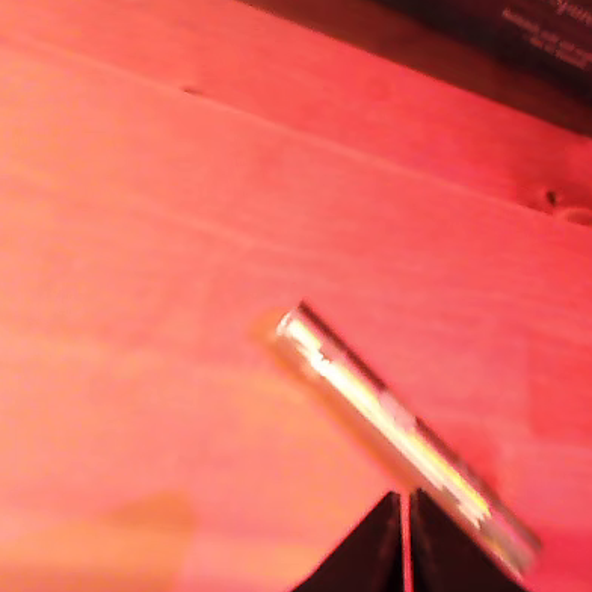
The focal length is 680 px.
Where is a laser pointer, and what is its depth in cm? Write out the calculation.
Location: (402, 438)
Edges: (282, 317), (531, 565)
Size in pixels = sqrt((531 - 282)^2 + (565 - 317)^2) = 351 px
Physical size ≈ 11.4 cm
Depth = focal length * physical size / size in pixels = 680 * 11.4 / 351 = 22.1 cm
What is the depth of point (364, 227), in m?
0.248
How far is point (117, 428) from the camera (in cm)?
19.5
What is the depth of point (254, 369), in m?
0.216
